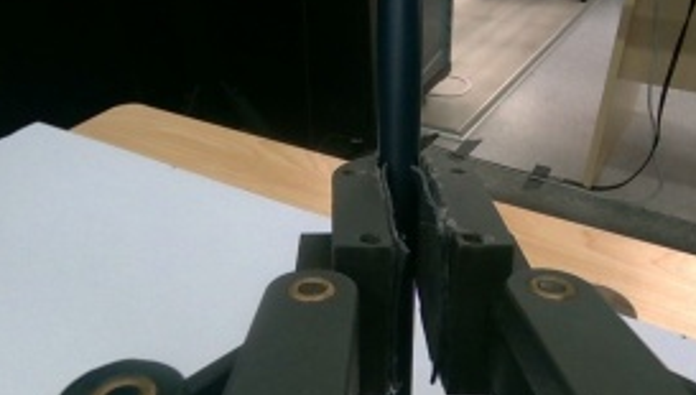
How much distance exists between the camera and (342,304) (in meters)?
0.072

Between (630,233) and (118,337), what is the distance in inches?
53.95

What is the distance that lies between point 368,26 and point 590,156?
70.1 cm

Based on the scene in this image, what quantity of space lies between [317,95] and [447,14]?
82.6 centimetres

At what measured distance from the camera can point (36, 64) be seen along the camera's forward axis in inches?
45.49

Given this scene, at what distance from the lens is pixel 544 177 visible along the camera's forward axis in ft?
5.351

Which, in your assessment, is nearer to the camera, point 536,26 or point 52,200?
point 52,200

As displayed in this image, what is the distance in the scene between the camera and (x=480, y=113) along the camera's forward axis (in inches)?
78.66

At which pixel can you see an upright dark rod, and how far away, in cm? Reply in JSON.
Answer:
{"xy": [398, 62], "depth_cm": 9.2}

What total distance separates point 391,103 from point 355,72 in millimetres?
1465

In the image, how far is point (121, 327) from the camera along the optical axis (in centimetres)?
33.6

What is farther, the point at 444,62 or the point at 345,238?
the point at 444,62

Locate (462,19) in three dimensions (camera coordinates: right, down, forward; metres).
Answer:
(0.589, -0.908, 2.853)

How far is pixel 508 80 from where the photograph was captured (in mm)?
2204

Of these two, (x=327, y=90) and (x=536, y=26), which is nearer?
(x=327, y=90)

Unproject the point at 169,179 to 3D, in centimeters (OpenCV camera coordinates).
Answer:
(-14.9, -1.5, 47.2)

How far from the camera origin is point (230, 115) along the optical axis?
1.665 meters

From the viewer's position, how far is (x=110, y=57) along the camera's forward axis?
1.305 metres
